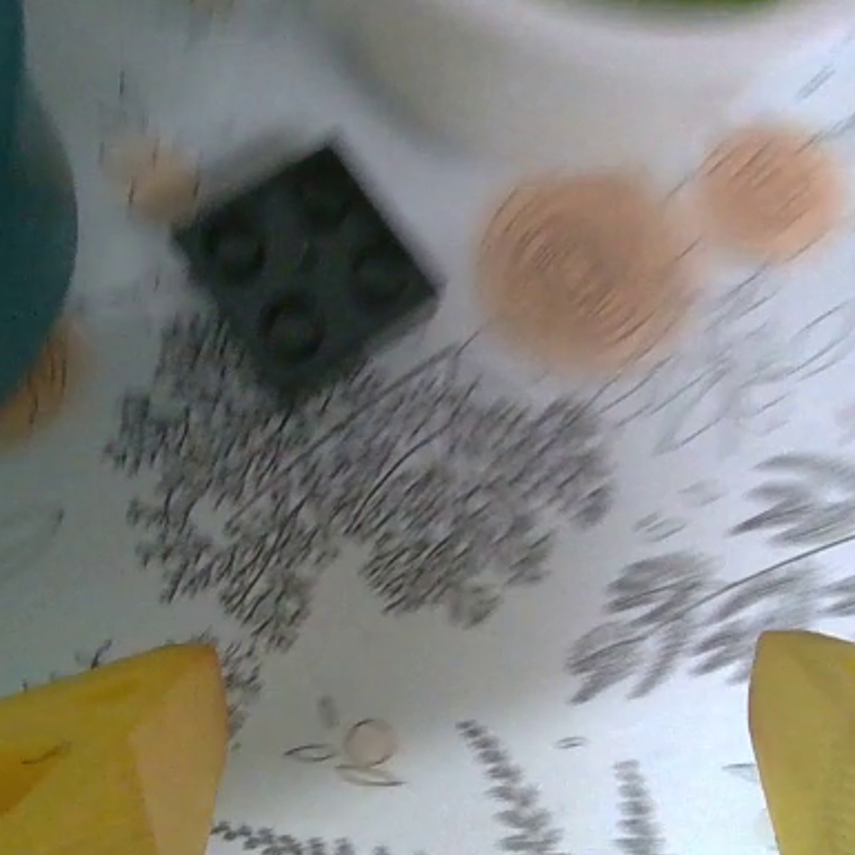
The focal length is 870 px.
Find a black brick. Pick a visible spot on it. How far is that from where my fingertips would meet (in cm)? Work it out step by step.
Where the fingertips would meet: pixel (488, 682), depth ≈ 9.4 cm
Black brick: pixel (305, 256), depth ≈ 13.8 cm
Forward = object depth - fingertip depth = 13.8 - 9.4 = 4.4 cm
Right of the fingertips ≈ -2.8 cm
Down from the fingertips ≈ -5.2 cm
Straight-line distance = √(forward² + right² + down²) = √(4.4² + (-2.8)² + (-5.2)²) = 7.4 cm
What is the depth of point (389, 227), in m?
0.14
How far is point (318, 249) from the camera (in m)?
0.14
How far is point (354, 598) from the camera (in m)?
0.15
